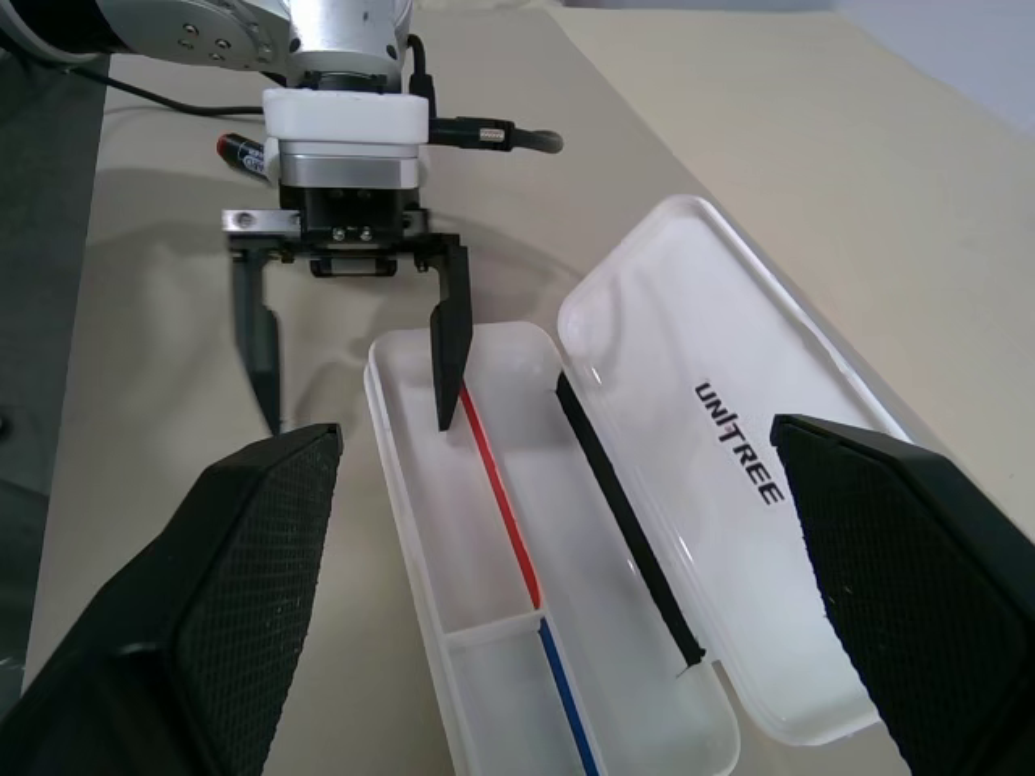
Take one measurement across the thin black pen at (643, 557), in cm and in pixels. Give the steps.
Actual size ≈ 13.8 cm
Opposite edges: (557, 382), (696, 663)
Size in the image = sqrt((696 - 557)^2 + (663 - 382)^2) = 313 px
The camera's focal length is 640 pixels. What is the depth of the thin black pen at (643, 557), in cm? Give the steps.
Depth = focal length * actual size / size in the image = 640 * 13.8 / 313 = 28.2 cm
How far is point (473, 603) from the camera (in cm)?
23.3
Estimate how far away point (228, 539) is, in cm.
6.3
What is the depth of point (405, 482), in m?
0.266
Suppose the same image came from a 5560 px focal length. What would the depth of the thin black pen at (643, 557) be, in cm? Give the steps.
Depth = focal length * actual size / size in the image = 5560 * 13.8 / 313 = 245.1 cm
